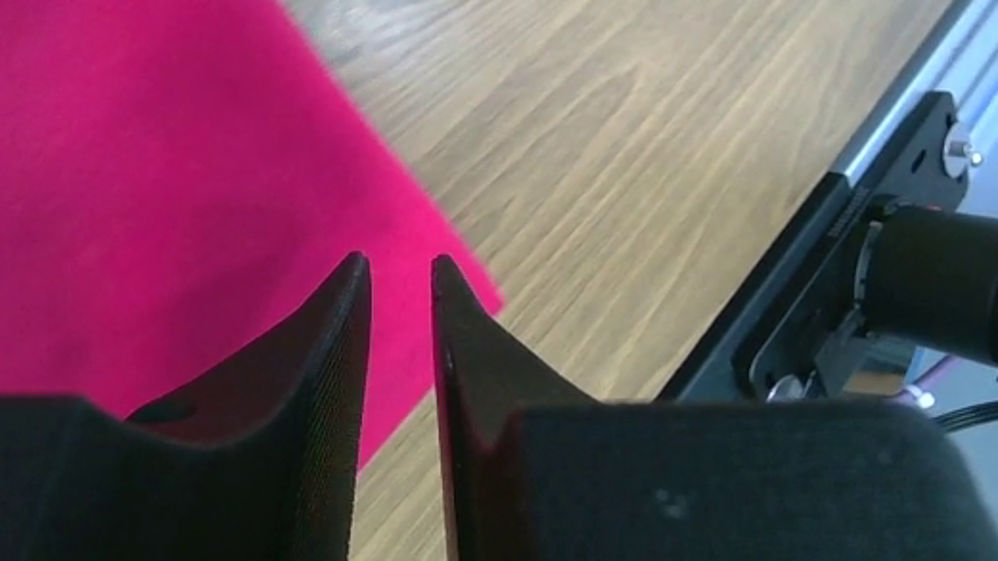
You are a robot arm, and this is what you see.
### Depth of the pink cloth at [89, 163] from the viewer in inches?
Roughly 6.0 inches

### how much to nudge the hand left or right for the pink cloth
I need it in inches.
2.5 inches to the left

